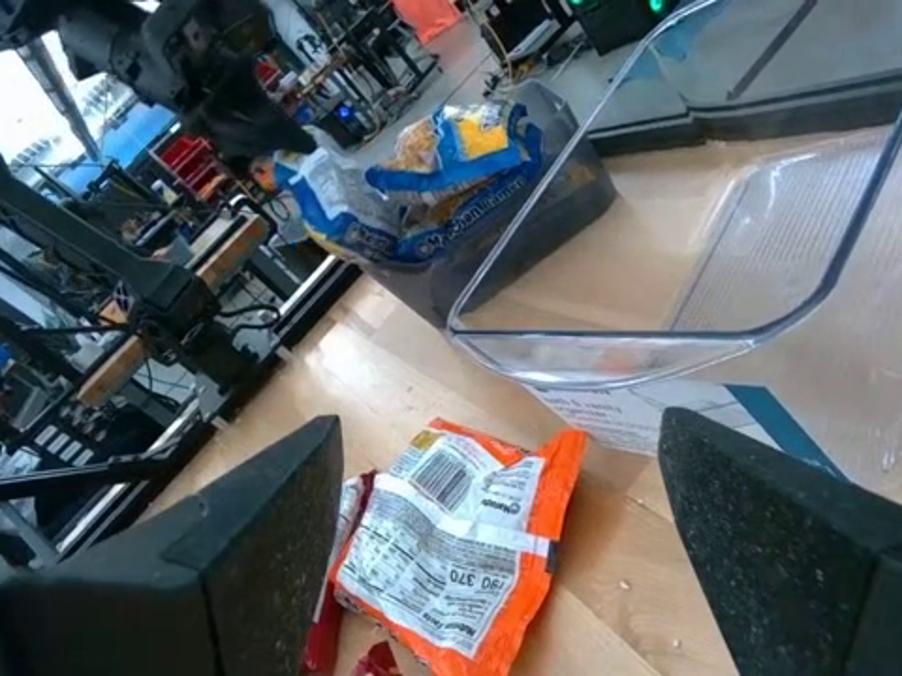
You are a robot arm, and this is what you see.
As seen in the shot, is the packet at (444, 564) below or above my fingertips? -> below
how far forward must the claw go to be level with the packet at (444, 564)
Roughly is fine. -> 13 centimeters
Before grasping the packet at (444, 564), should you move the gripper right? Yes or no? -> no
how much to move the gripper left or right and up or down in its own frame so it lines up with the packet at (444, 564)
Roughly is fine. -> left: 1 centimeter; down: 14 centimeters
